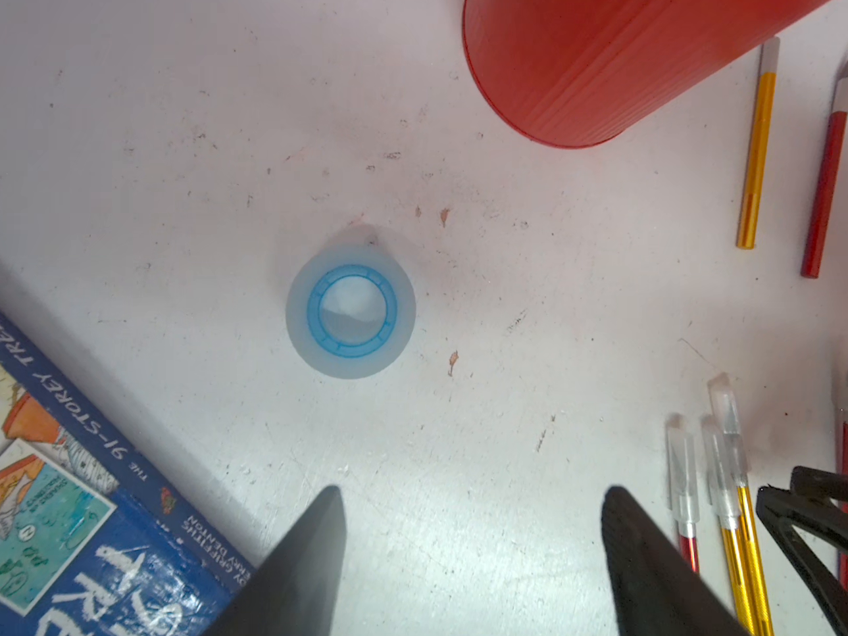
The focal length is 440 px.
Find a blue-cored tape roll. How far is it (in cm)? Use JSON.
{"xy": [349, 305], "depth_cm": 19.1}
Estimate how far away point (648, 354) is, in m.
0.22
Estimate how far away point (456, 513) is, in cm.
19.8
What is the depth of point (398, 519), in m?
0.19
